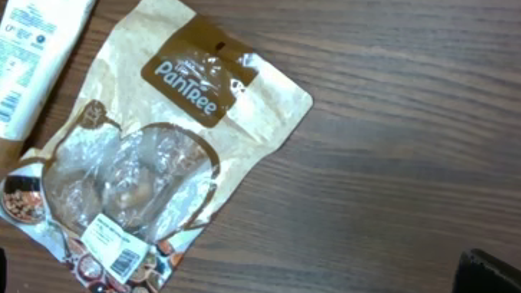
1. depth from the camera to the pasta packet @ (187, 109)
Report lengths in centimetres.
34.5
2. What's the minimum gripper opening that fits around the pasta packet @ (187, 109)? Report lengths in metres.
0.145
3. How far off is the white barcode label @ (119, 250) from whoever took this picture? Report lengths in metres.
0.365
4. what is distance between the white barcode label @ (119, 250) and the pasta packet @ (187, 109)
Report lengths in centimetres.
12.5
